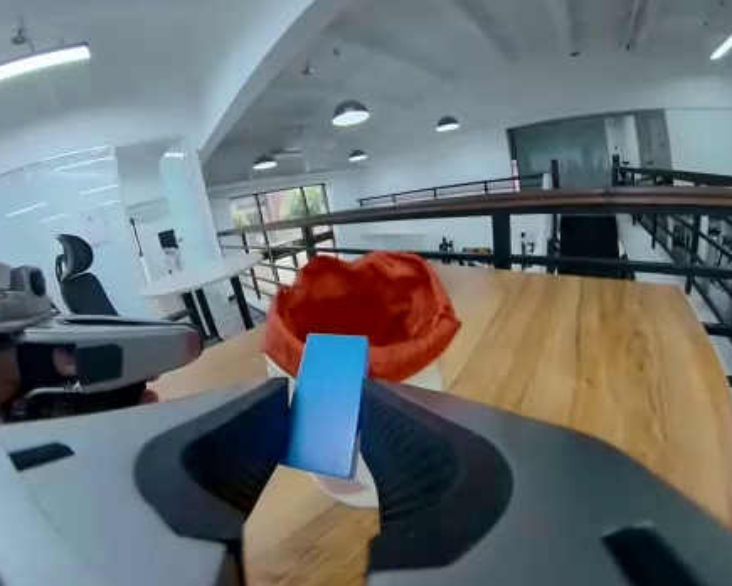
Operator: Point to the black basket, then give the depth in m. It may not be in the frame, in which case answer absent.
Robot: absent
